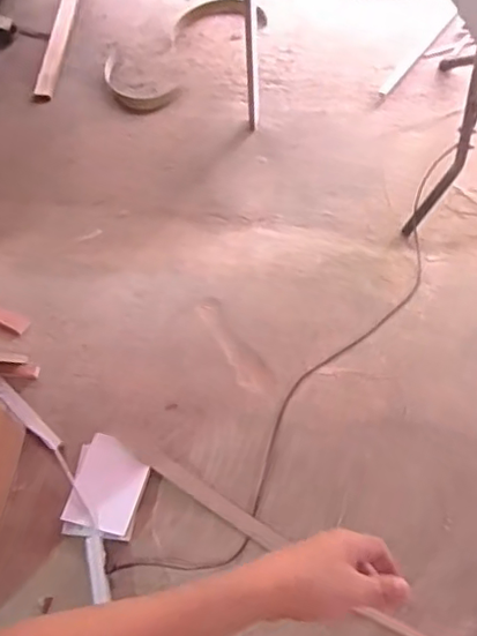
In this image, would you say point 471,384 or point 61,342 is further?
point 61,342

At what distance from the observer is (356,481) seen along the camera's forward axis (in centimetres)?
148.2

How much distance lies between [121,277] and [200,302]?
24.8cm

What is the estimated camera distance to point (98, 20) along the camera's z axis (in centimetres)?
255.0

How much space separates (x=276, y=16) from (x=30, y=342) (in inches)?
57.08

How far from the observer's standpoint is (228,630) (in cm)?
47.3

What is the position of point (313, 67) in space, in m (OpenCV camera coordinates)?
(0.264, -0.840, 2.352)

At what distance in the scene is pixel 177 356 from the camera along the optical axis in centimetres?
173.6

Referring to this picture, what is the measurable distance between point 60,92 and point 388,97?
110.5cm

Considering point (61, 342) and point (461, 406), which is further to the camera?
point (61, 342)

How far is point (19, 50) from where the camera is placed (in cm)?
253.0

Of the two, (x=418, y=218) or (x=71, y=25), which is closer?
(x=418, y=218)

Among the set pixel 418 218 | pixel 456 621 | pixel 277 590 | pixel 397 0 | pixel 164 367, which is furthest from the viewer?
pixel 397 0

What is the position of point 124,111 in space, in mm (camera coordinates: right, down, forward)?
(-364, -663, 2314)

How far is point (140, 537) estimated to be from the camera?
148.6 centimetres

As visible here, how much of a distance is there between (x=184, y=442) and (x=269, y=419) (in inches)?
8.62

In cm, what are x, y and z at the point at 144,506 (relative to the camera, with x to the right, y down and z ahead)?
(-21.6, 44.1, 152.0)

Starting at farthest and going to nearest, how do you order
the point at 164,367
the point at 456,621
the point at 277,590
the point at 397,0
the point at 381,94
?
the point at 397,0, the point at 381,94, the point at 164,367, the point at 456,621, the point at 277,590

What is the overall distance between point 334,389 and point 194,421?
0.359 metres

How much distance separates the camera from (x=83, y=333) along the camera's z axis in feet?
5.924

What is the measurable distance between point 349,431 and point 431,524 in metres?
0.291

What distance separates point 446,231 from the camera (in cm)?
192.9

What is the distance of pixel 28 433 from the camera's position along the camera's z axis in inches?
61.75
